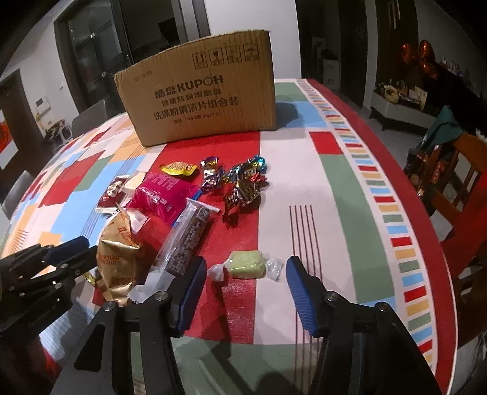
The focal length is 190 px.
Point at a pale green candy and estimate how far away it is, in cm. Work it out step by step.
Pixel: (242, 263)
Edges: (224, 265), (265, 264)
Size in the image = √((265 - 224)² + (265 - 264)²) = 41 px
Real size ≈ 2.8 cm
Distance from the camera = focal length · real size / size in the image = 190 · 2.8 / 41 = 13.0 cm
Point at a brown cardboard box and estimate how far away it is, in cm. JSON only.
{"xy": [210, 85], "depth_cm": 20.5}
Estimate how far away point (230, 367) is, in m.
0.089
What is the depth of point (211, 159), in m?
0.207
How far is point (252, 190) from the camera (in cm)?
16.6
